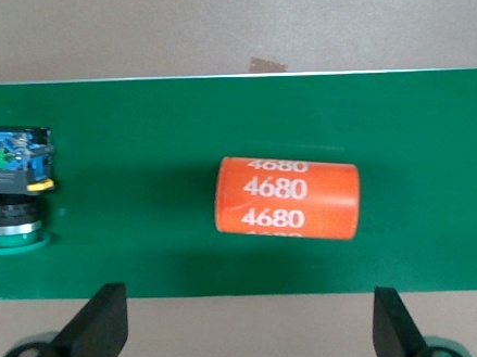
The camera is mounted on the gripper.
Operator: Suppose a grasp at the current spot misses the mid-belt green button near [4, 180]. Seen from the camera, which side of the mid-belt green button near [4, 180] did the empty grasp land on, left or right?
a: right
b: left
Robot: a
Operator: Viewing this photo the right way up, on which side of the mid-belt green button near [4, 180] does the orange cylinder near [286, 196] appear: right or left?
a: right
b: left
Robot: a
